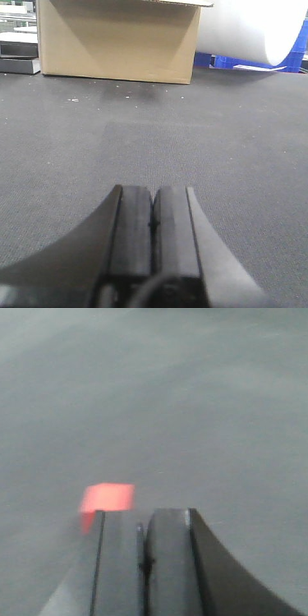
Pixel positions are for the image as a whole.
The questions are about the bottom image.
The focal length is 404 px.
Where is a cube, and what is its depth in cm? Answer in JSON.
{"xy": [107, 497], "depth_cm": 39.3}
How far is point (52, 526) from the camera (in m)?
0.404
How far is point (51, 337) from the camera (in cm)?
75.8
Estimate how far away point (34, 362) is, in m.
0.682
